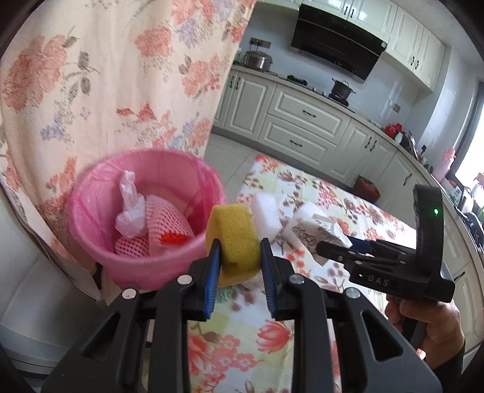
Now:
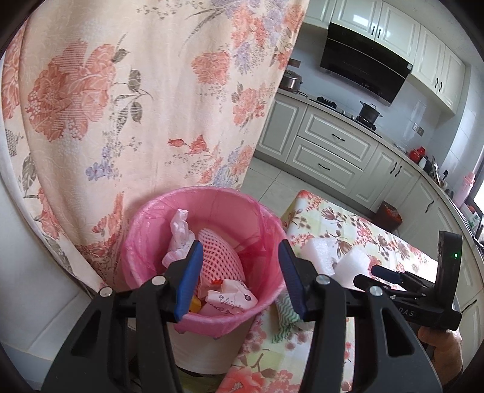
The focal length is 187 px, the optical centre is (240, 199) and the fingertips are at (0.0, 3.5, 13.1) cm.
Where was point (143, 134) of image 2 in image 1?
[92, 105]
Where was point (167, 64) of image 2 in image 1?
[111, 44]
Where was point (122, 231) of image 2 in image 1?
[74, 192]
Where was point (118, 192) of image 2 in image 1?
[70, 156]
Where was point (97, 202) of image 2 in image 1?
[49, 159]
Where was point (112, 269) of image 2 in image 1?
[65, 228]
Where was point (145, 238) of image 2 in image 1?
[94, 199]
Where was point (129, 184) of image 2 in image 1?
[81, 151]
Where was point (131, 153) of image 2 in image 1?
[82, 122]
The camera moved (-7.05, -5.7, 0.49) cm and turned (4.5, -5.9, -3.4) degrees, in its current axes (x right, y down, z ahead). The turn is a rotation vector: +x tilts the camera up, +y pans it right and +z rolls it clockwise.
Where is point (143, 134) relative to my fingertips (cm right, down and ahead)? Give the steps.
In image 1: (92, 105)
Lens distortion: too large to triangulate
Depth by eye ≈ 23.5 cm
Right of the camera ≈ -14.1 cm
Down from the camera ≈ -9.5 cm
Offset = (right, down, depth) - fingertips = (-14.1, -9.5, 23.5) - (0.0, 3.5, 13.1) = (-14.1, -13.0, 10.4) cm
Between the fingers? no
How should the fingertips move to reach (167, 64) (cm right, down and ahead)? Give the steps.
In image 1: (111, 44)
Lens distortion: too large to triangulate
Depth by eye ≈ 19.5 cm
Right of the camera ≈ -10.2 cm
Down from the camera ≈ -18.7 cm
Offset = (right, down, depth) - fingertips = (-10.2, -18.7, 19.5) - (0.0, 3.5, 13.1) = (-10.2, -22.2, 6.4) cm
Between the fingers? no
